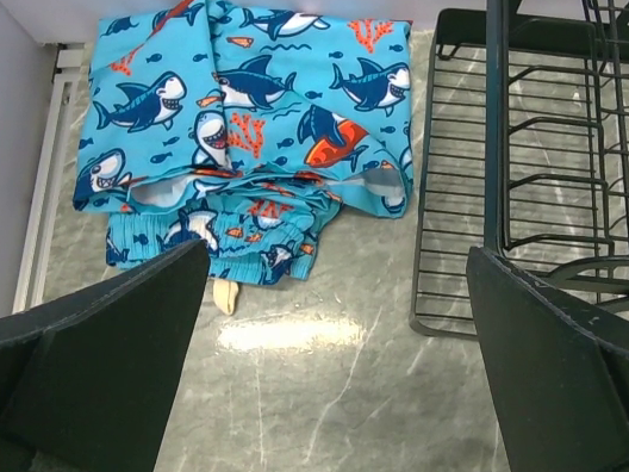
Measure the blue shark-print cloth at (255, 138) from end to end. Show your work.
Physical span ≈ 29.1 cm
Opposite edges: (86, 119), (411, 157)
Apparent span = √((411 − 86)² + (157 − 119)²) = 327 px
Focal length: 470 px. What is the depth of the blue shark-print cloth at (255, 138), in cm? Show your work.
Distance = focal length × physical span / apparent span = 470 × 29.1 / 327 = 41.8 cm
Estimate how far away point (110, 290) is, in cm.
10.1
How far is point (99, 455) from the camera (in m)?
0.09
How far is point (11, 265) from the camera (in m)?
0.43
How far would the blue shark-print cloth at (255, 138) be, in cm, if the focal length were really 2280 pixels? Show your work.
Distance = focal length × physical span / apparent span = 2280 × 29.1 / 327 = 202.9 cm
